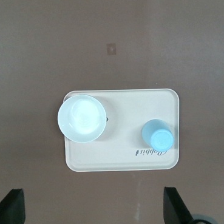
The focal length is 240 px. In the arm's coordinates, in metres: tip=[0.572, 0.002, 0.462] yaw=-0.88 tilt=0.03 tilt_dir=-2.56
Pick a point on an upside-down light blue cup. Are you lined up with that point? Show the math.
Upside-down light blue cup: at (157, 135)
Where the gripper would land: (106, 106)
Offset right in the image ≈ 0.116 m
Offset up in the image ≈ -0.056 m
Image right, in the arm's axes = (cos(yaw), sin(yaw)) = (cos(-0.88), sin(-0.88)) = (0.637, -0.771)
Image up, in the arm's axes = (-sin(yaw), cos(yaw)) = (0.771, 0.637)
Move = offset right × image right + offset up × image up = 0.116 × (0.637, -0.771) + (-0.056) × (0.771, 0.637) = (0.031, -0.125) m
Goal = tip + move = (0.572, 0.002) + (0.031, -0.125) = (0.603, -0.123) m
Distance to move = √(0.031² + (-0.125)²) = 0.129 m
Lined up (within 0.02 m)? 0.129 ≥ 0.02, so no
